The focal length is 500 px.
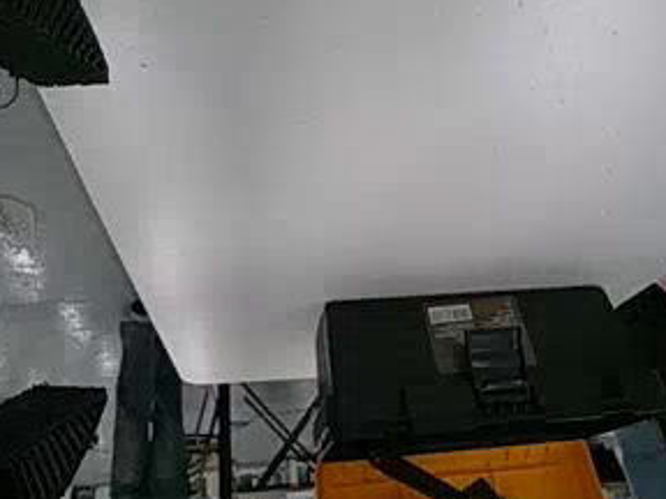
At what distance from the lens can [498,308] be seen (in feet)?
1.883

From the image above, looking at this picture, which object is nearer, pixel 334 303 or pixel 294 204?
pixel 294 204

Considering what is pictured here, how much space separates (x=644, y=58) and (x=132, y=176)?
1.081ft

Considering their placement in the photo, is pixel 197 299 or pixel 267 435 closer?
pixel 197 299

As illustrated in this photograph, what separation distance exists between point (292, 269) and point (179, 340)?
229 millimetres

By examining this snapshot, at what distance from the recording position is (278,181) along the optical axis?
364mm

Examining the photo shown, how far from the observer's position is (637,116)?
0.350 m

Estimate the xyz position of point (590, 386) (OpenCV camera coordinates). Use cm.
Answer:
(26.2, 14.0, 53.3)

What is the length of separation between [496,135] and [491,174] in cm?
4.7

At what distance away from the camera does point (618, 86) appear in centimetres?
32.3

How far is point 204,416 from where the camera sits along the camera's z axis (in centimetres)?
384.8

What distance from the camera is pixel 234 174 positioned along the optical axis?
0.350m

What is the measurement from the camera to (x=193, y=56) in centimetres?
25.9

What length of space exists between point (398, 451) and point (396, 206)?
0.375m

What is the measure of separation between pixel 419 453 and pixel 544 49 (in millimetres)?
514

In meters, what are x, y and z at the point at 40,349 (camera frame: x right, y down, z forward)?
(-1.599, 0.552, 2.632)

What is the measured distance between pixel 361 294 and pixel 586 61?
0.326 m

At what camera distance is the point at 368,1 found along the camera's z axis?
0.804 feet

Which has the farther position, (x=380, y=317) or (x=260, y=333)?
(x=260, y=333)

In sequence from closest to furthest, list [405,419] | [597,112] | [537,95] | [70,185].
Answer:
[537,95]
[597,112]
[405,419]
[70,185]

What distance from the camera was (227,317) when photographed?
22.61 inches

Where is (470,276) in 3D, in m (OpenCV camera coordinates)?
(0.146, 0.028, 0.551)

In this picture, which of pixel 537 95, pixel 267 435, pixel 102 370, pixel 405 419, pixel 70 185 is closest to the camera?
pixel 537 95
